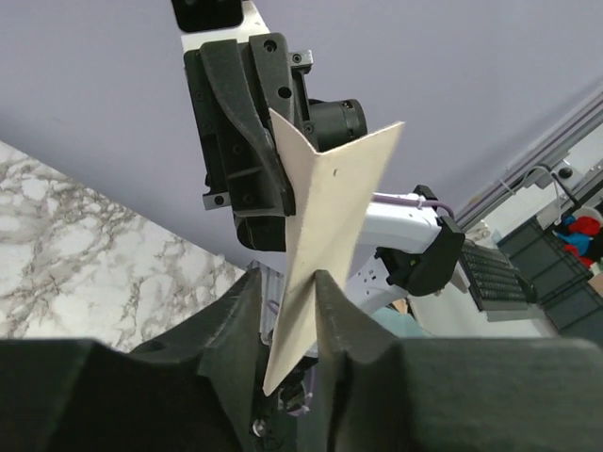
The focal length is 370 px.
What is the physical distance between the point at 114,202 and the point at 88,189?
5.3 centimetres

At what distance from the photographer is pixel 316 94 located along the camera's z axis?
67.6 centimetres

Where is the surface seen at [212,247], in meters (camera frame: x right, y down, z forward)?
(-0.217, 0.039, 0.869)

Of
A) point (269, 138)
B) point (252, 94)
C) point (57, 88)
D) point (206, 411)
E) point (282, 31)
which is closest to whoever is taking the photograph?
point (206, 411)

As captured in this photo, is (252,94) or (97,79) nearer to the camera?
(252,94)

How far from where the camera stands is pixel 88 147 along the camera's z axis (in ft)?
2.348

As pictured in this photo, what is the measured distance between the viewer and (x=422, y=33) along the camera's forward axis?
0.619 meters

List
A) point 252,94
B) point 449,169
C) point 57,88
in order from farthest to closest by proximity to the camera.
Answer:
point 449,169, point 57,88, point 252,94

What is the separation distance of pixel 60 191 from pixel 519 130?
2.928 feet

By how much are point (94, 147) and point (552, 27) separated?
0.857 metres

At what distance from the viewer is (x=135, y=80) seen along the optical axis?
2.134ft

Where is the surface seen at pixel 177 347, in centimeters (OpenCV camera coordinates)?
(-2.5, 2.3, 7.3)

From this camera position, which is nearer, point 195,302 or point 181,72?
point 181,72

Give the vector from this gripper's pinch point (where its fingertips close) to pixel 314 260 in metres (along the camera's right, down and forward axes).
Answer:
(0.011, -0.006, 0.005)

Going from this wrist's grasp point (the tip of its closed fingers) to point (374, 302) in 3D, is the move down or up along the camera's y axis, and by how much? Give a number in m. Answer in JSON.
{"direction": "down", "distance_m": 0.084}

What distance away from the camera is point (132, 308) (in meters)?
0.614

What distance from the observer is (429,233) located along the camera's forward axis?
1.436 feet

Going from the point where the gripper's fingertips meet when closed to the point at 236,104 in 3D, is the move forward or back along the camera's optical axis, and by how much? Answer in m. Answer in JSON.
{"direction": "forward", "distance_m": 0.047}

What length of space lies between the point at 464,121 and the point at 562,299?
2.050m

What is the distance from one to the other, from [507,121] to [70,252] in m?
0.833

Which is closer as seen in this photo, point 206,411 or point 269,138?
point 206,411

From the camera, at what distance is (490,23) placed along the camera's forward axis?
613 mm

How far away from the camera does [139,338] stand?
0.588 meters

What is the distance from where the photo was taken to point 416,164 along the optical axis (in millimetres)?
766

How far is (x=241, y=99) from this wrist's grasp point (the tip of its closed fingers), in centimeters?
10.6

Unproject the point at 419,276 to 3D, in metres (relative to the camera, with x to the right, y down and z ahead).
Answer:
(0.149, 0.059, 0.477)

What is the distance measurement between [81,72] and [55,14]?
87 mm
